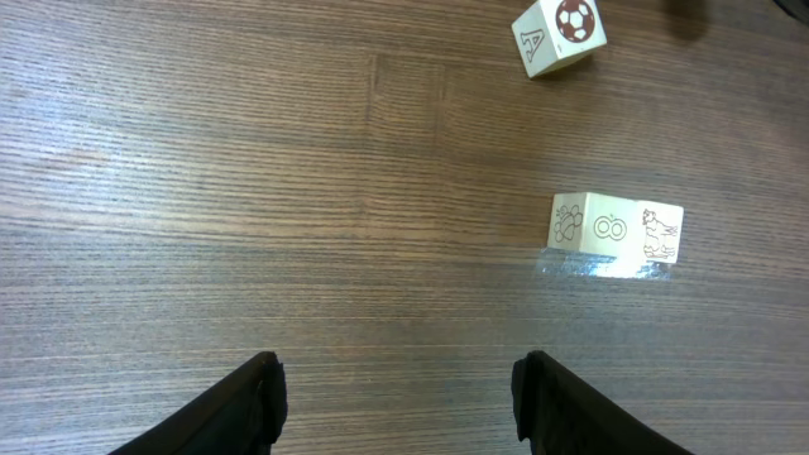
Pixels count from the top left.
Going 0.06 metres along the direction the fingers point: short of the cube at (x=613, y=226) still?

Yes

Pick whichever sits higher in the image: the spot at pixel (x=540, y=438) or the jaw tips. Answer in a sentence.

The jaw tips are higher in the image.

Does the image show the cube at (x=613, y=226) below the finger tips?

No.

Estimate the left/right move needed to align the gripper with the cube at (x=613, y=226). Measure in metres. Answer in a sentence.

The horizontal offset in the image from the tool tip to the cube at (x=613, y=226) is 0.105 metres to the right.

